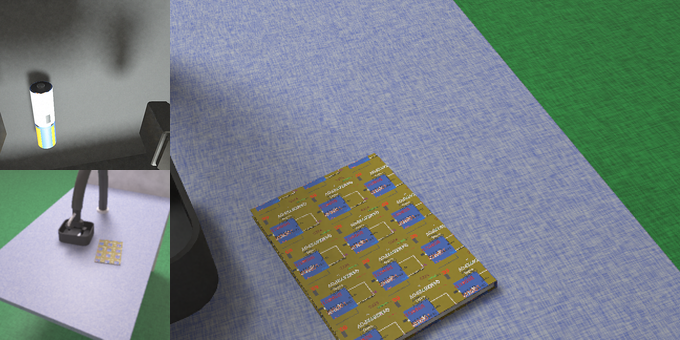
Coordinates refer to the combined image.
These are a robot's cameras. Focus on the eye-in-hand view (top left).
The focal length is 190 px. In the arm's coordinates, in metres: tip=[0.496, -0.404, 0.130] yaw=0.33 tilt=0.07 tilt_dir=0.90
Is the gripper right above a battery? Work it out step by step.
Battery: pixel (43, 113)
Spot straight below the gripper: (69, 85)
Offset right in the image ≈ -0.017 m
Offset up in the image ≈ -0.012 m
Image right, in the arm's axes = (cos(yaw), sin(yaw)) = (cos(0.33), sin(0.33)) = (0.946, 0.324)
Image up, in the arm's axes = (-sin(yaw), cos(yaw)) = (-0.324, 0.946)
Move = offset right · image right + offset up · image up = -0.017 · (0.946, 0.324) + (-0.012) · (-0.324, 0.946) = (-0.012, -0.017) m
New position = tip + move = (0.496, -0.404) + (-0.012, -0.017) = (0.484, -0.421) m
Distance to move = √((-0.012)² + (-0.017)²) = 0.021 m
Lined up (within 0.02 m)? 0.021 ≥ 0.02, so no
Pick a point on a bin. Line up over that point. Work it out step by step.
Bin: pixel (82, 68)
Spot straight below the gripper: (69, 85)
Offset right in the image ≈ 0.008 m
Offset up in the image ≈ 0.012 m
Image right, in the arm's axes = (cos(yaw), sin(yaw)) = (cos(0.33), sin(0.33)) = (0.946, 0.324)
Image up, in the arm's axes = (-sin(yaw), cos(yaw)) = (-0.324, 0.946)
Move = offset right · image right + offset up · image up = 0.008 · (0.946, 0.324) + 0.012 · (-0.324, 0.946) = (0.004, 0.014) m
New position = tip + move = (0.496, -0.404) + (0.004, 0.014) = (0.500, -0.390) m
Distance to move = √(0.004² + 0.014²) = 0.015 m
Lined up before the move (within 0.02 m)? 0.015 < 0.02, so yes
